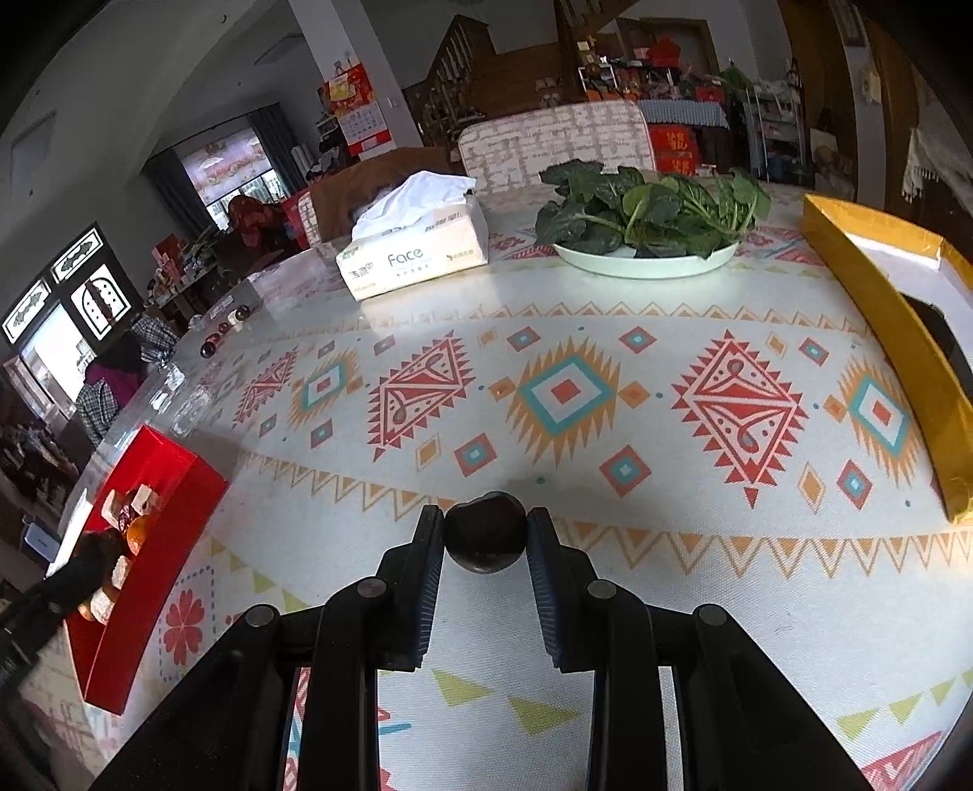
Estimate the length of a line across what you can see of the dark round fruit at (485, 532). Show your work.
True span ≈ 2.6 cm
Opposite edges: (485, 494), (485, 573)
Apparent span = 573 - 494 = 79 px
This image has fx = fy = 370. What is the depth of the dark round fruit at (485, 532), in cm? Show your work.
Depth = focal length × true span / apparent span = 370 × 2.6 / 79 = 12.2 cm
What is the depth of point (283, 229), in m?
3.015
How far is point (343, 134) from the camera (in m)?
1.926
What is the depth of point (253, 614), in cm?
6.2
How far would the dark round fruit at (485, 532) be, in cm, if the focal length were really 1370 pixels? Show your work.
Depth = focal length × true span / apparent span = 1370 × 2.6 / 79 = 45.1 cm
